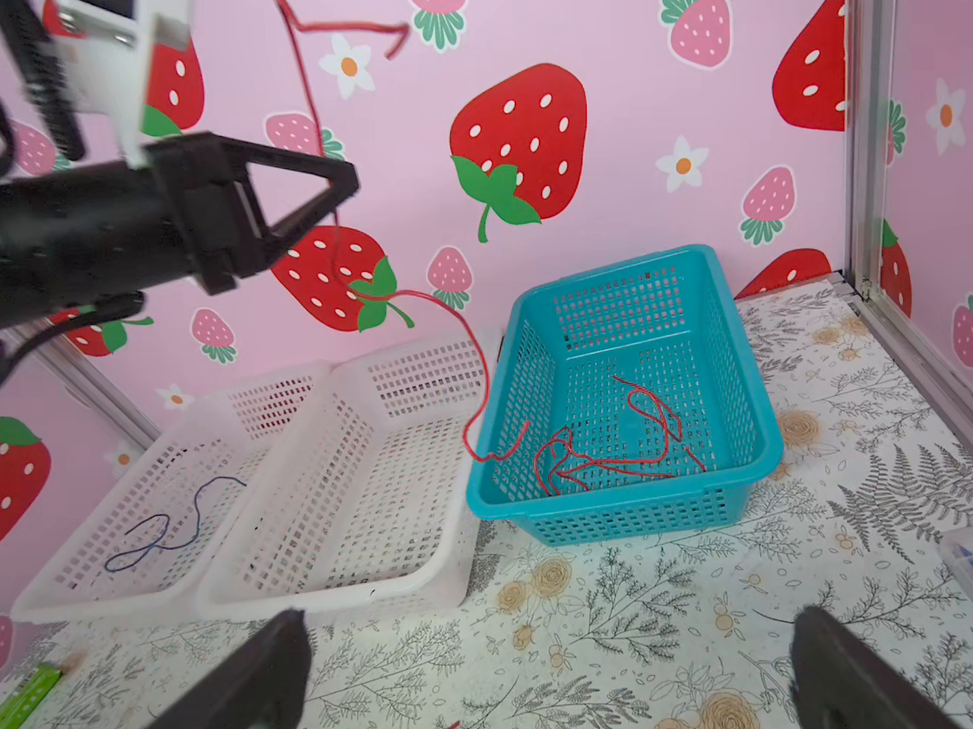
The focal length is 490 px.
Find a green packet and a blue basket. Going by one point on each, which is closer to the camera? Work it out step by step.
Green packet: at (14, 709), depth: about 55.0 cm
Blue basket: at (640, 322), depth: about 66.5 cm
Comparison: 55.0 < 66.5
Closer to the camera: green packet
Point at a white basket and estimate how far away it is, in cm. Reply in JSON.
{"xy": [219, 440], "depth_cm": 78.1}
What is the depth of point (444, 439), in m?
0.661
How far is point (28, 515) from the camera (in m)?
0.723
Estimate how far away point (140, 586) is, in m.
0.630
